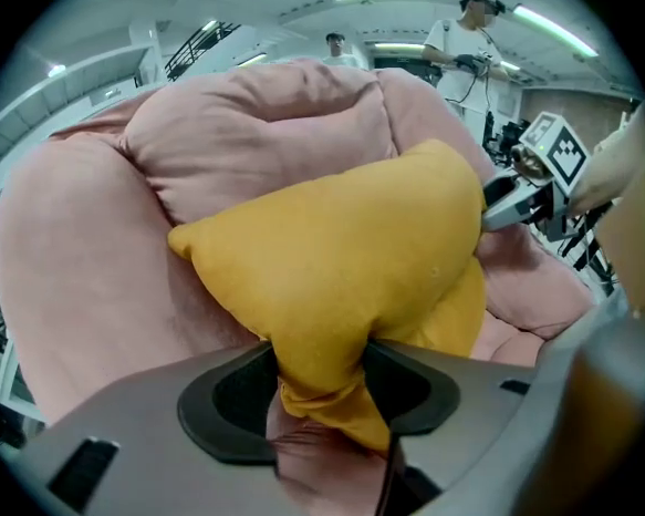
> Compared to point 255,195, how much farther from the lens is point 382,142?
~7.7 cm.
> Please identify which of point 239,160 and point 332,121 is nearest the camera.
Point 239,160.
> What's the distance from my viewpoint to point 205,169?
~10.8 cm.
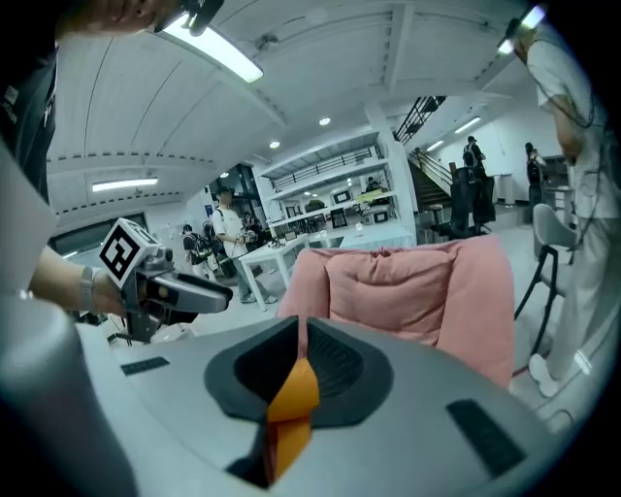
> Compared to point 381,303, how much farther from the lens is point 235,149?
~221.7 cm.
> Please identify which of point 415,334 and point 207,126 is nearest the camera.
Point 415,334.
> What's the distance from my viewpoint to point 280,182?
~258.7 cm.
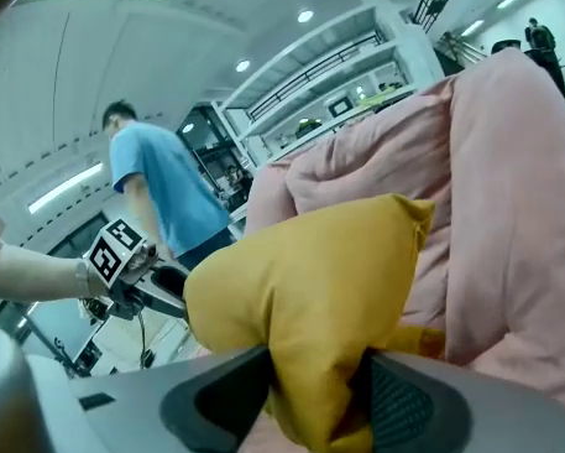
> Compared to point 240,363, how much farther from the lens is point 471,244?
~6.7 cm.
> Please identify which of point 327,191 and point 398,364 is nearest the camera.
Point 398,364.
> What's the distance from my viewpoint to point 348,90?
~162.5 cm.
